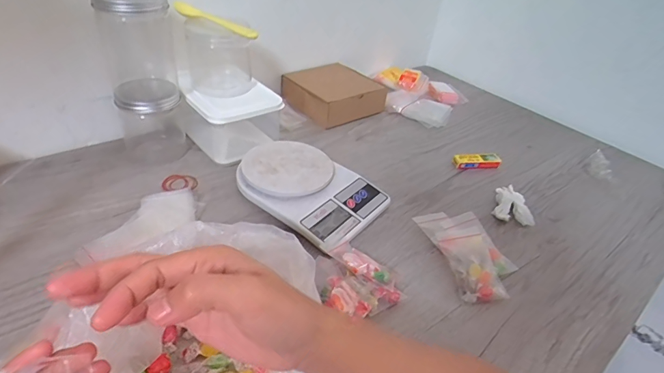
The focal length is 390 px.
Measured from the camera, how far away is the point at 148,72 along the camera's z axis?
0.591 meters

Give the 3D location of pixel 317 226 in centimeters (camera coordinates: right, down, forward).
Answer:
(-1.8, 5.2, 50.3)

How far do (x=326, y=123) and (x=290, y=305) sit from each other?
0.572m

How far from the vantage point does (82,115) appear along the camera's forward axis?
606 mm

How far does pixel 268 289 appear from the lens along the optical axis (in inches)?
7.58

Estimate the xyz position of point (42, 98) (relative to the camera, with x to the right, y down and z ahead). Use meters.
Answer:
(-0.422, -0.129, 0.566)

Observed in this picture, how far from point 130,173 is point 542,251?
596 mm

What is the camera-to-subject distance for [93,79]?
1.922 ft

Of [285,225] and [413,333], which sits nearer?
[413,333]

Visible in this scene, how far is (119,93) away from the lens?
0.558 meters

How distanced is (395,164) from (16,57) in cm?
57.7

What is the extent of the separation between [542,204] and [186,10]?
24.93 inches

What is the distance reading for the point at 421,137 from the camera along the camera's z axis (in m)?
0.758

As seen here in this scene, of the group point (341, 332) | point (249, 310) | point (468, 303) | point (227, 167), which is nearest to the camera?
point (249, 310)

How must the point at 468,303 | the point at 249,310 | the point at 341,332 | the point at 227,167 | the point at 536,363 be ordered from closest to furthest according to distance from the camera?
the point at 249,310, the point at 341,332, the point at 536,363, the point at 468,303, the point at 227,167

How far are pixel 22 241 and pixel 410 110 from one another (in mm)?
686

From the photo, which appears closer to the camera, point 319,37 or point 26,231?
point 26,231

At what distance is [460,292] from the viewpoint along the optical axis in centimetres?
45.8

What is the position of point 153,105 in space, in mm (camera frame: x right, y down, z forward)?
(-258, -117, 563)

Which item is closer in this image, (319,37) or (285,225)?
(285,225)

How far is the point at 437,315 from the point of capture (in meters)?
0.430

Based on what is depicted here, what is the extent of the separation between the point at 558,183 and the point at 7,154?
2.873 ft

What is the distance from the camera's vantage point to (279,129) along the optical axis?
0.692 meters
